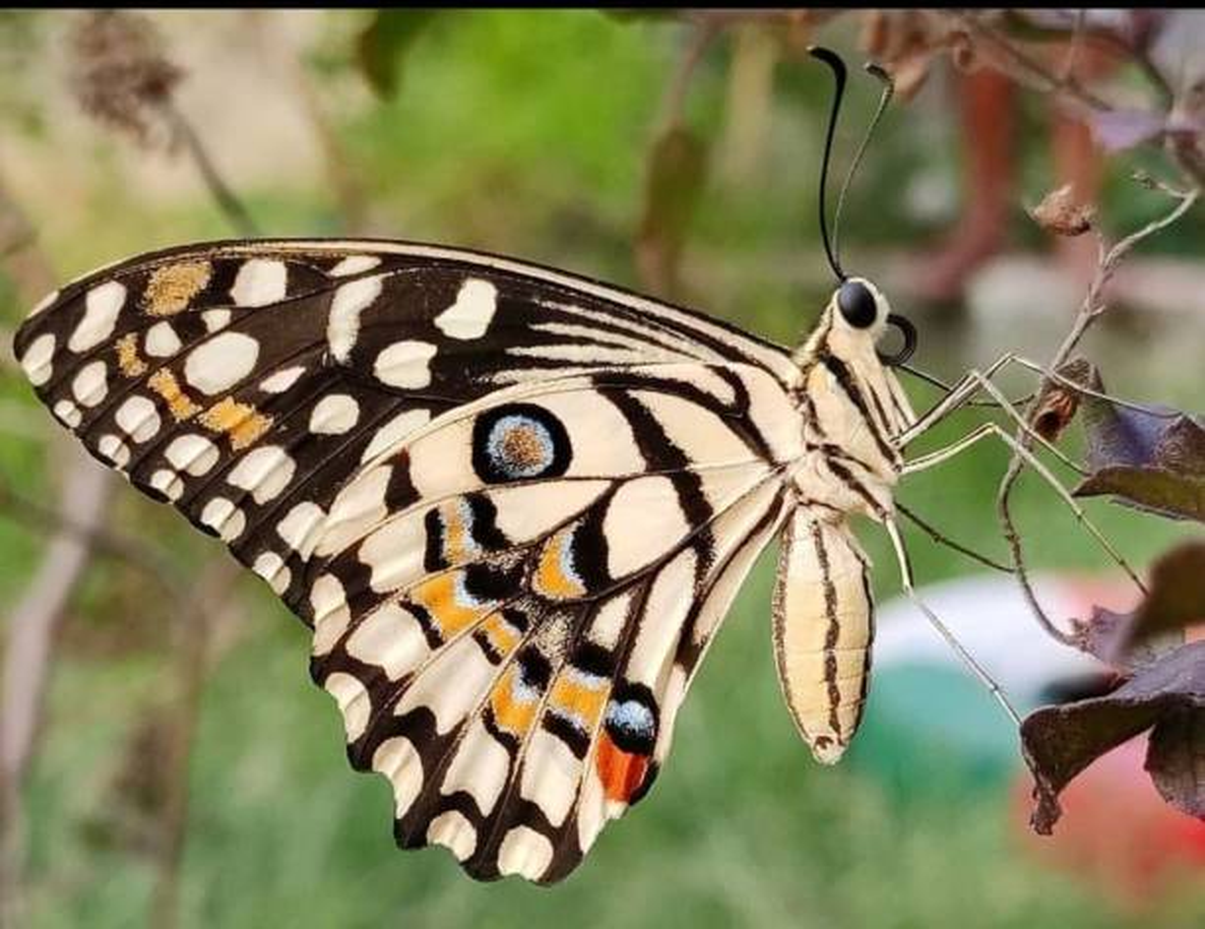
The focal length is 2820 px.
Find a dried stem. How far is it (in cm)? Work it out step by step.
Position in the image: (1056, 361)
Opposite edges: (1020, 585), (1158, 184)
Span in pixels = sqrt((1158 - 1020)^2 + (585 - 184)^2) = 424 px
Physical span: about 2.4 cm
Distance from the camera = focal length * physical span / span in pixels = 2820 * 2.4 / 424 = 16.0 cm
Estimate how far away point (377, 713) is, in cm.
20.5
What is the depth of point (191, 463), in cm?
20.1
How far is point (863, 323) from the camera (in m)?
0.19
